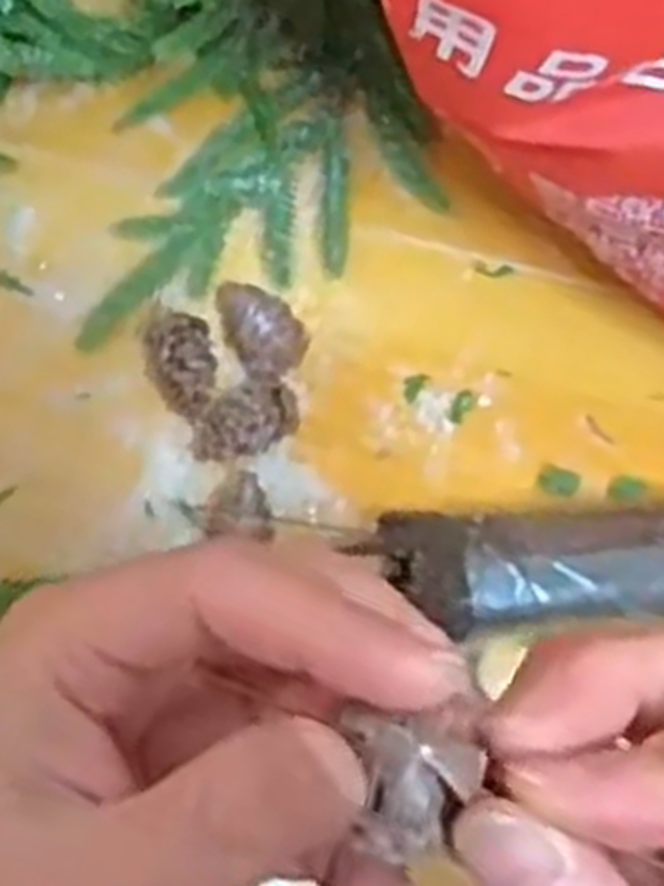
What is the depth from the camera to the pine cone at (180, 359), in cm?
43.4
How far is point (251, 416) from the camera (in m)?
0.413
